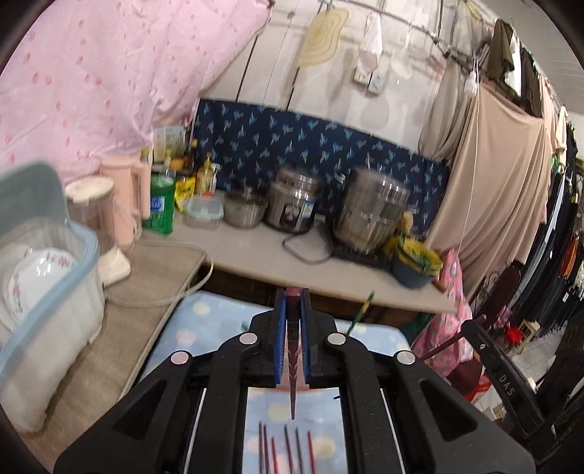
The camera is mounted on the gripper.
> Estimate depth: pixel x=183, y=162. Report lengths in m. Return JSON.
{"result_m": 0.958}
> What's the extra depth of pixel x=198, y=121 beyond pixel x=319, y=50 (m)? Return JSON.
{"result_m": 0.281}
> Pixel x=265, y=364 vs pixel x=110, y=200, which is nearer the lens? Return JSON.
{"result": "pixel x=265, y=364"}
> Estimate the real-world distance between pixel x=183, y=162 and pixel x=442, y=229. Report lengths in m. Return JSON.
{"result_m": 1.433}
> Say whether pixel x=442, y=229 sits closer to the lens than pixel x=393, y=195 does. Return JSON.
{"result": false}
